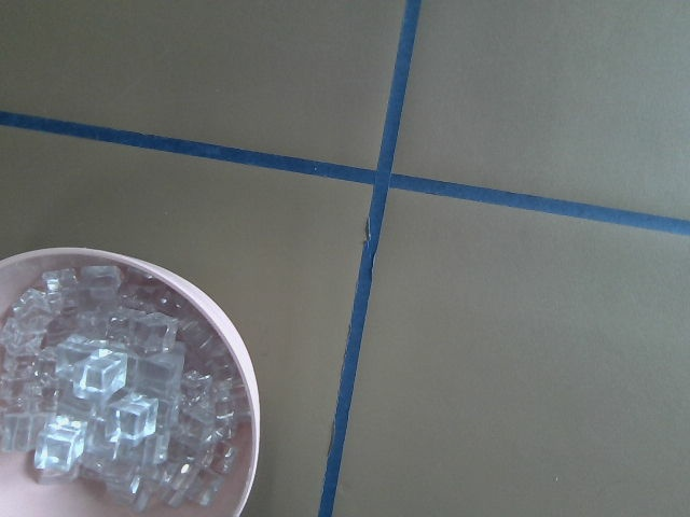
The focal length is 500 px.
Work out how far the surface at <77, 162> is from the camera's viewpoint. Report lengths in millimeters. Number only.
361
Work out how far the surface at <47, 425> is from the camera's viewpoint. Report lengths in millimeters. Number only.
307
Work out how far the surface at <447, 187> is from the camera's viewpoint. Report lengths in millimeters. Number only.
351
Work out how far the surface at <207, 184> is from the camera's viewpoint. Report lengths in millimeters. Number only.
359
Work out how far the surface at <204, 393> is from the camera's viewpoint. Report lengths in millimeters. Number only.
316
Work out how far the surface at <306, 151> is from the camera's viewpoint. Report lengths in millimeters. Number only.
353
